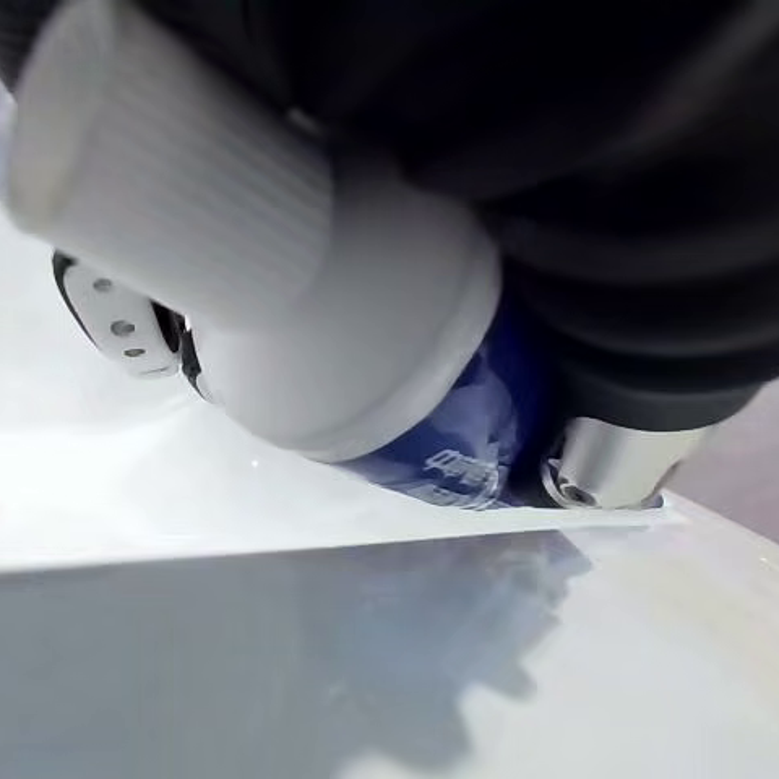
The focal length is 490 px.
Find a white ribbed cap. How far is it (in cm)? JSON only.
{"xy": [296, 288], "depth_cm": 6.8}
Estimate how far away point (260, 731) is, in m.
0.13
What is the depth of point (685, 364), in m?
0.07
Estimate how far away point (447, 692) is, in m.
0.15
